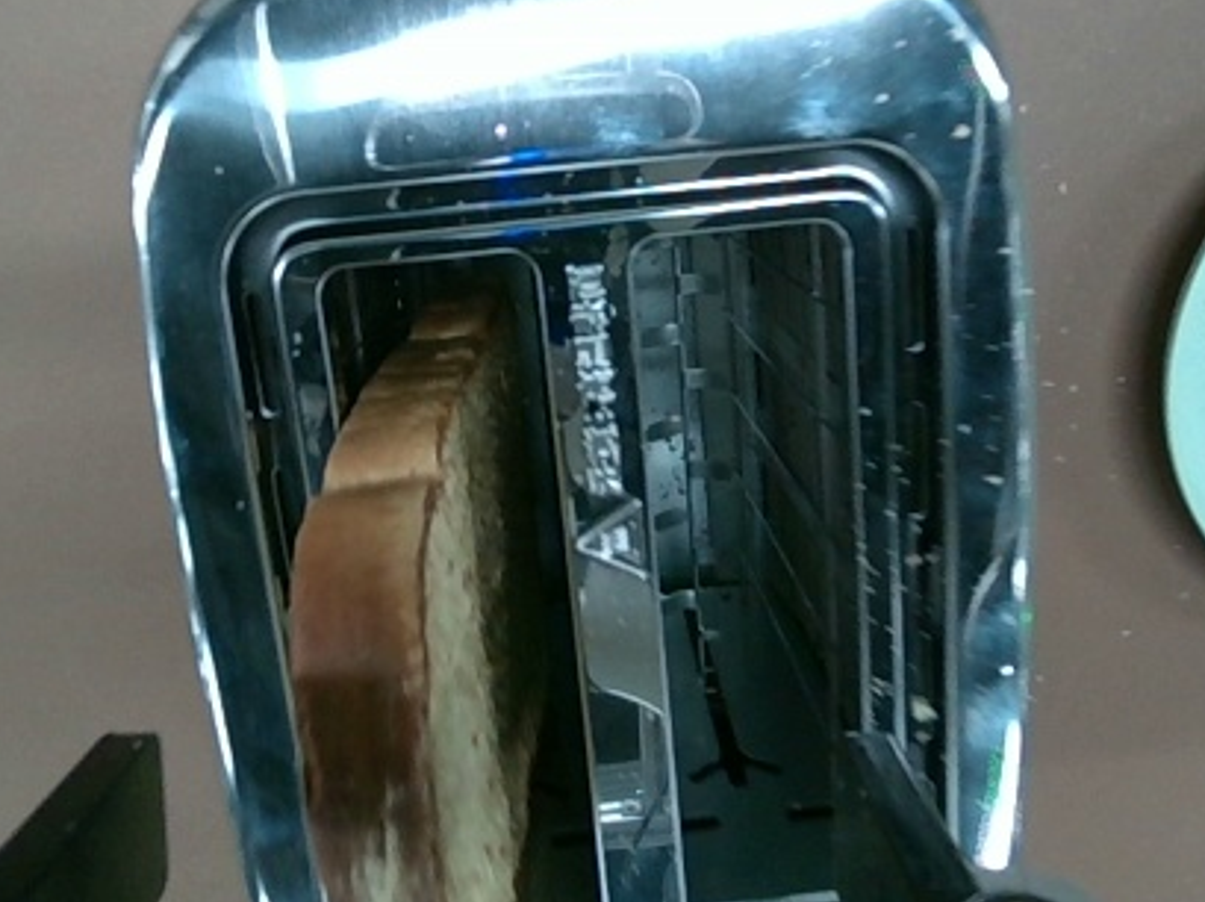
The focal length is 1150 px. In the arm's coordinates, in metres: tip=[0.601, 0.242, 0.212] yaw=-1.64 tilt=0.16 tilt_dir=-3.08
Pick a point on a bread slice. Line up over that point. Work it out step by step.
Bread slice: pixel (419, 673)
Spot straight below the gripper: (514, 582)
Error right in the image: about -0.011 m
Error up in the image: about 0.015 m (measured parallel to the ground, though from here the point appears below the landing spot)
Image right, in the arm's axes = (cos(yaw), sin(yaw)) = (cos(-1.64), sin(-1.64)) = (-0.069, -0.998)
Image up, in the arm's axes = (-sin(yaw), cos(yaw)) = (0.998, -0.069)
Move = error right * image right + error up * image up = -0.011 * (-0.069, -0.998) + 0.015 * (0.998, -0.069) = (0.016, 0.010) m
Goal = tip + move = (0.601, 0.242) + (0.016, 0.010) = (0.617, 0.252) m
Length of the move = sqrt(0.016^2 + 0.010^2) = 0.019 m
Lined up already (within 0.02 m)? 0.019 < 0.02, so yes
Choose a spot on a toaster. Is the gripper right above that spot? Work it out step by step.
Toaster: pixel (699, 119)
Spot straight below the gripper: (514, 582)
Error right in the image: about 0.032 m
Error up in the image: about 0.087 m
Image right, in the arm's axes = (cos(yaw), sin(yaw)) = (cos(-1.64), sin(-1.64)) = (-0.069, -0.998)
Image up, in the arm's axes = (-sin(yaw), cos(yaw)) = (0.998, -0.069)
Move = error right * image right + error up * image up = 0.032 * (-0.069, -0.998) + 0.087 * (0.998, -0.069) = (0.085, -0.038) m
Goal = tip + move = (0.601, 0.242) + (0.085, -0.038) = (0.686, 0.204) m
Length of the move = sqrt(0.085^2 + (-0.038)^2) = 0.093 m
Lined up (within 0.02 m)? 0.093 >= 0.02, so no
